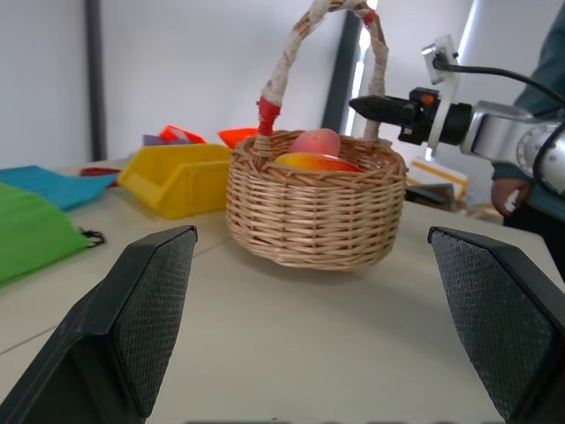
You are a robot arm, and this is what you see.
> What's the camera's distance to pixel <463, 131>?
14.9 in.
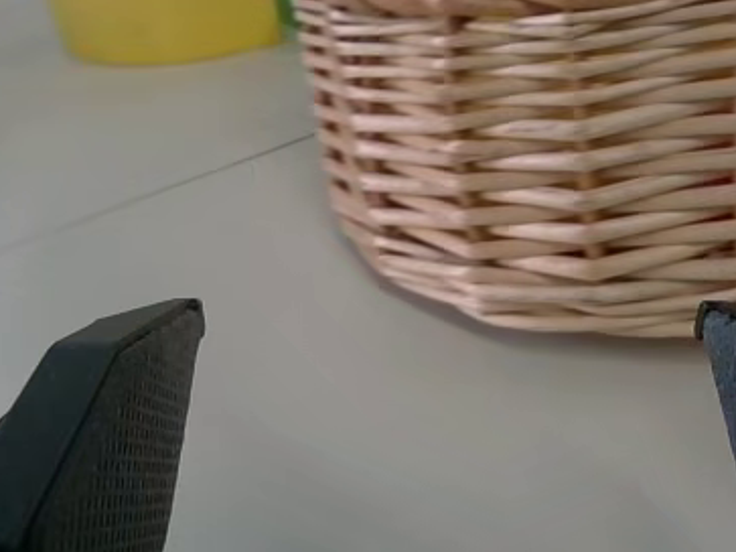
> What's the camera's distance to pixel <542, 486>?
7.2 in.
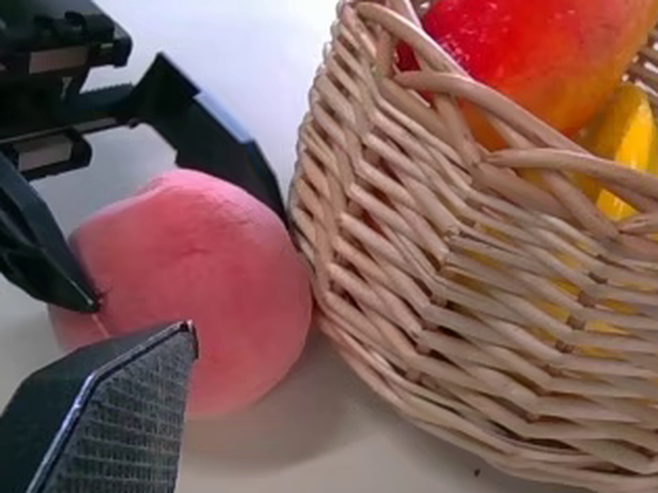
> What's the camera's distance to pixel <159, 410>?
3.5 in.
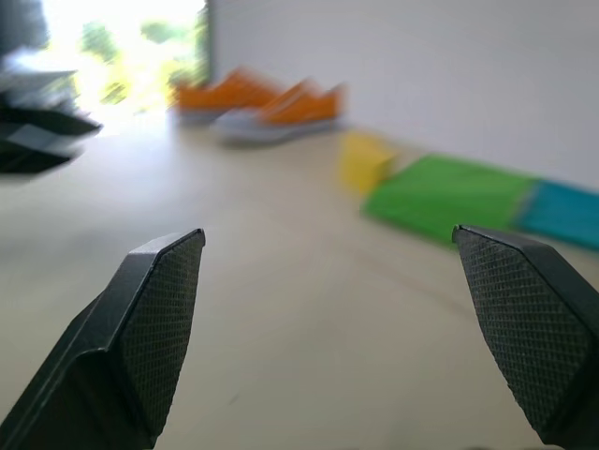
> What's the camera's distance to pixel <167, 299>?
2.9 in.
